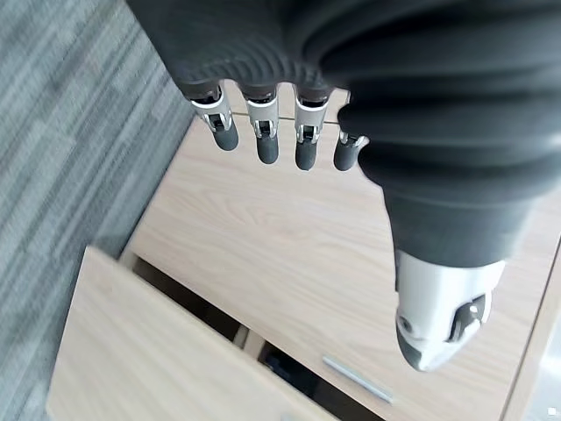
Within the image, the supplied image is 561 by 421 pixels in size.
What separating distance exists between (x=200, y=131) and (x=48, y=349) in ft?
2.120

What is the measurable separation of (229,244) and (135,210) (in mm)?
340

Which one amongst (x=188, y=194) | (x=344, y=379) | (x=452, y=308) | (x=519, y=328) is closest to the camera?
(x=452, y=308)

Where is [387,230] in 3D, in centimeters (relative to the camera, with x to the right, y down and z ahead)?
(15.3, 0.6, 42.0)

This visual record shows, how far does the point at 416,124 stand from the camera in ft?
0.165

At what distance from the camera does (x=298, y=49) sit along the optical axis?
0.204 ft

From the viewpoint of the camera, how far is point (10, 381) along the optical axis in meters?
0.611

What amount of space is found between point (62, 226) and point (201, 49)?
708 millimetres

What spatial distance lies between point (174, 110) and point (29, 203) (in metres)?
0.382

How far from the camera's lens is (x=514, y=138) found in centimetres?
4.4

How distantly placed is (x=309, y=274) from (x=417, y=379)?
200mm

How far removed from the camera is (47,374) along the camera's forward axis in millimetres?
672

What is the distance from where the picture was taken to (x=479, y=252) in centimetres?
5.8

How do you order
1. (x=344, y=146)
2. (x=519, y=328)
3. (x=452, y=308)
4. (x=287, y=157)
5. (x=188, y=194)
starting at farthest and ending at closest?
(x=188, y=194) > (x=287, y=157) > (x=519, y=328) > (x=344, y=146) > (x=452, y=308)

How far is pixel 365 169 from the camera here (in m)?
0.068

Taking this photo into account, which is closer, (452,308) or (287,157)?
(452,308)

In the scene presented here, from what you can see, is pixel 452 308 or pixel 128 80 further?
pixel 128 80

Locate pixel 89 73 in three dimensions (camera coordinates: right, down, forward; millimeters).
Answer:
(-402, -312, 558)

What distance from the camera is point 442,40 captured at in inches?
1.67

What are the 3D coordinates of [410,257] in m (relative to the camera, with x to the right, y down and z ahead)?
(0.031, 0.008, 0.068)

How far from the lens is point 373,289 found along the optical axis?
40.4 cm

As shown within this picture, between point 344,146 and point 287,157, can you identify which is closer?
point 344,146

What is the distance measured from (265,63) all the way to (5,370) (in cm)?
88.7
